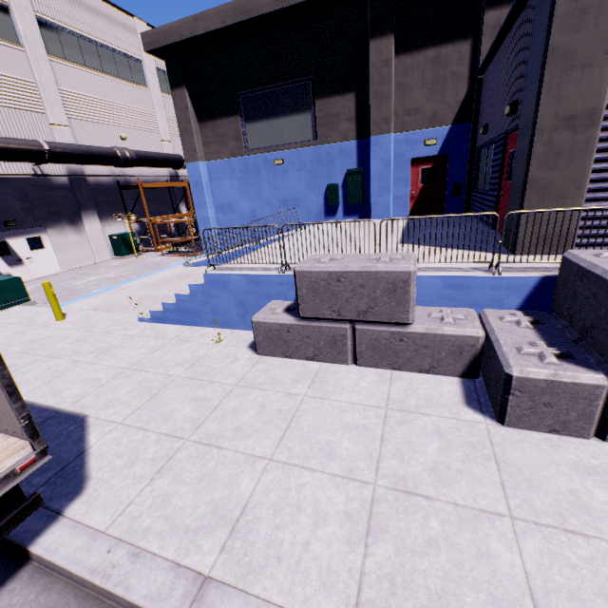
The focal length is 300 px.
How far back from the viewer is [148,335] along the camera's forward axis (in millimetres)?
7492

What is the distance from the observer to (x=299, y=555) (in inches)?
106

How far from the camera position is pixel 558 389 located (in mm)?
3482

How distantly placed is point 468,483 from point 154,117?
28.2 metres

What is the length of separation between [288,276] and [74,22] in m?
22.8

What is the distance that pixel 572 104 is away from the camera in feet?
16.8

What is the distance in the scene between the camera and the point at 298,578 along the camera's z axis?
8.36ft

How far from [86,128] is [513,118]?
21.8 m

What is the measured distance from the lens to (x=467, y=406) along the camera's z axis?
4.26 meters

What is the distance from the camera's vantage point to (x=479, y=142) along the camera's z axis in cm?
1152

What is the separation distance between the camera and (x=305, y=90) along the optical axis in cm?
1403

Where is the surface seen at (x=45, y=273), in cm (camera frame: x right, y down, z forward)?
(-1402, -167, 1647)

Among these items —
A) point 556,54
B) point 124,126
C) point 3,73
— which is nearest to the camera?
point 556,54

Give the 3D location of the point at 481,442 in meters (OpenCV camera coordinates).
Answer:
(2.14, 1.67, 3.67)

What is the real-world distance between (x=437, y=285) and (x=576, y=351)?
2.13 meters

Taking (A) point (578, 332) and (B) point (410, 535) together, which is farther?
(A) point (578, 332)

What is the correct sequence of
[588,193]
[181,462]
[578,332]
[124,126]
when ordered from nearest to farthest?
[181,462], [578,332], [588,193], [124,126]

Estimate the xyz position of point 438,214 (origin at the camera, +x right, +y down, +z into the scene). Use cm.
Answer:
(608, -406, 1376)

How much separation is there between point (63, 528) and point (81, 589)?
0.62m

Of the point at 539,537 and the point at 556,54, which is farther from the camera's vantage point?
the point at 556,54

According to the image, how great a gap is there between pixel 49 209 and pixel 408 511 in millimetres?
21283

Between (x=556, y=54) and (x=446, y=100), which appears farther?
(x=446, y=100)

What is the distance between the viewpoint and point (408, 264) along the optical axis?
4586 mm
